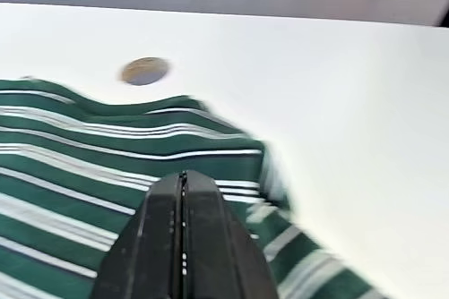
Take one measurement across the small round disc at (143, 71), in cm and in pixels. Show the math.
True size ≈ 5.0 cm
Edge pixels: (121, 71), (168, 71)
Apparent size = 168 − 121 = 47 px
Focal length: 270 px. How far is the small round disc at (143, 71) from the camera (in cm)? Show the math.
Depth = focal length × true size / apparent size = 270 × 5.0 / 47 = 28.7 cm
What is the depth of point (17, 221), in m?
0.16
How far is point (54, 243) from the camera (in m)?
0.15
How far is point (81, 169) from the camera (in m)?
0.18
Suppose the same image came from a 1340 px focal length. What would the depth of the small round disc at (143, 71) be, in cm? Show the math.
Depth = focal length × true size / apparent size = 1340 × 5.0 / 47 = 142.6 cm
